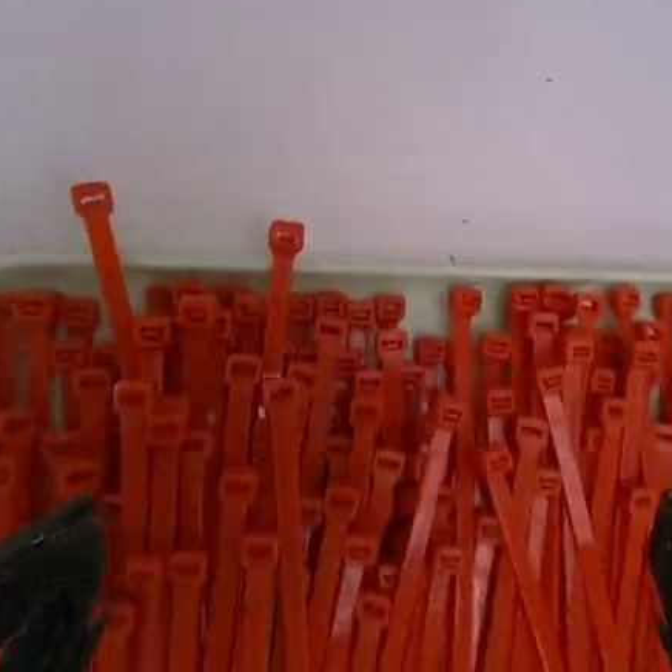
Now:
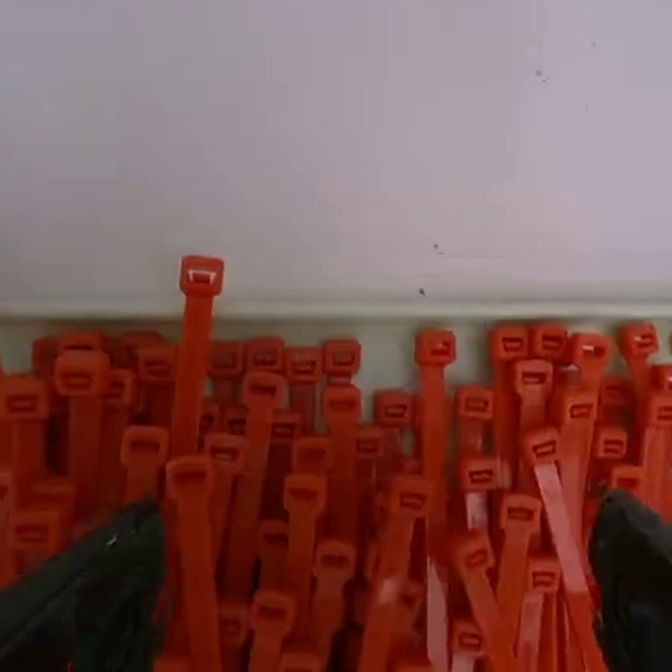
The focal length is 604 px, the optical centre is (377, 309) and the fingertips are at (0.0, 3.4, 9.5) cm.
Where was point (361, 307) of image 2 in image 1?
[407, 267]
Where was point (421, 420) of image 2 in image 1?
[453, 358]
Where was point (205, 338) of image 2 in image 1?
[289, 287]
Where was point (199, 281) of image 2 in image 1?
[285, 241]
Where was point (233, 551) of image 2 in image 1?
[308, 458]
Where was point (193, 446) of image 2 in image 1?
[279, 373]
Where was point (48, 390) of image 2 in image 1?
[170, 324]
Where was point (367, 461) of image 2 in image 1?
[410, 391]
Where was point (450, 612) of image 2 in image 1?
[476, 509]
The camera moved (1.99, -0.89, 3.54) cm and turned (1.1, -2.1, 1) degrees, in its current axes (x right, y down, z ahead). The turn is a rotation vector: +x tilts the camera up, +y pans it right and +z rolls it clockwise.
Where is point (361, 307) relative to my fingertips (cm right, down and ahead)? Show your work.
Match in image 1: (407, 267)
Lens distortion: small
Corrected for the turn = (407, 267) rotated by (-1.1, 2.1, -1) degrees = (429, 278)
Disparity in x = 429 − 361 = 68 px
Pixels from centre = 429 − 377 = 52 px
Depth = (focal length × move right − pixels from centre × move ahead) / disparity = (604 × 1.99 − 52 × 3.54) / 68 = (1201.96 − 184.08) / 68 = 1017.88 / 68 = 15.0 cm
Right of the camera = (x − centre x) × depth / focal length = (361 − 377) × 15.0 / 604 = -0.4 cm
Down from the camera = (y − centre y) × depth / focal length = (307 − 309) × 15.0 / 604 = 0.0 cm
Offset = (right, down, depth) − fingertips = (-0.4, 0.0, 15.0) − (0.0, 3.4, 9.5) = (-0.4, -3.4, 5.5) cm
Would the fingertips close on that exact spot? no
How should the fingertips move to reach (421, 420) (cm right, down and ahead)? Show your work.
Match in image 1: (453, 358)
Lens distortion: small
Corrected for the turn = (453, 358) rotated by (-1.1, 2.1, -1) degrees = (477, 368)
Disparity in x = 477 − 421 = 56 px
Pixels from centre = 477 − 377 = 100 px
Depth = (focal length × move right − pixels from centre × move ahead) / disparity = (604 × 1.99 − 100 × 3.54) / 56 = (1201.96 − 354) / 56 = 847.96 / 56 = 15.1 cm
Right of the camera = (x − centre x) × depth / focal length = (421 − 377) × 15.1 / 604 = 1.1 cm
Down from the camera = (y − centre y) × depth / focal length = (420 − 309) × 15.1 / 604 = 2.8 cm
Offset = (right, down, depth) − fingertips = (1.1, 2.8, 15.1) − (0.0, 3.4, 9.5) = (1.1, -0.6, 5.6) cm
Would the fingertips close on that exact spot? no
